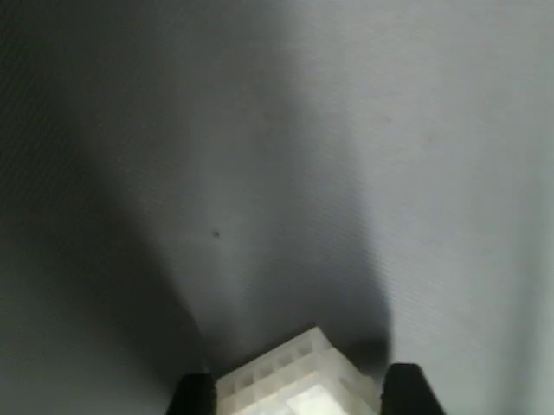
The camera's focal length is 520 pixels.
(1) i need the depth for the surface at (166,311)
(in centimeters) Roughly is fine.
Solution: 10 cm
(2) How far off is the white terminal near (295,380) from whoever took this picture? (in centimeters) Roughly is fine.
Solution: 10 cm
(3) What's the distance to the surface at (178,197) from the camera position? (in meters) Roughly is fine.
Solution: 0.09 m
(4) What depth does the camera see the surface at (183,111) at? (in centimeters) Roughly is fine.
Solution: 9 cm
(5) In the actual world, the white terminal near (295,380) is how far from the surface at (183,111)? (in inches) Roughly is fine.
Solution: 2 in
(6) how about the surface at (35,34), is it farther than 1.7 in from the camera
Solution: yes
